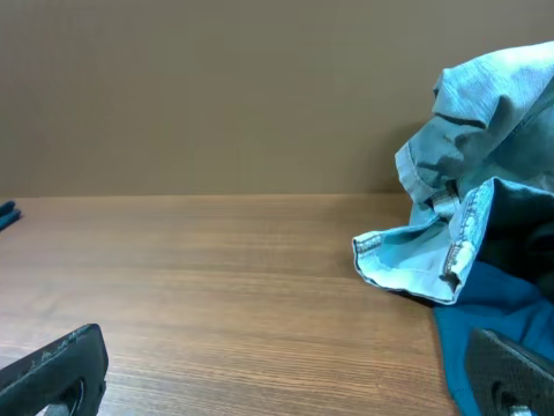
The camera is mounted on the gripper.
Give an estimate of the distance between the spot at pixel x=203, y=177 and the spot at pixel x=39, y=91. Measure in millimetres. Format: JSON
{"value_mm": 317}
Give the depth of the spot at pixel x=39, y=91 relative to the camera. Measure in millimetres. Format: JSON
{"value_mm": 662}
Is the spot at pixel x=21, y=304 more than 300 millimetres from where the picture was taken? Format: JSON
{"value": true}
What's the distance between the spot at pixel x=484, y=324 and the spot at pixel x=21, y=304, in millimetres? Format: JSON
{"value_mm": 498}
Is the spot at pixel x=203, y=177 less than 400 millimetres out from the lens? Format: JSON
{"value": false}
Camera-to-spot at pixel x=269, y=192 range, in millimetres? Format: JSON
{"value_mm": 661}
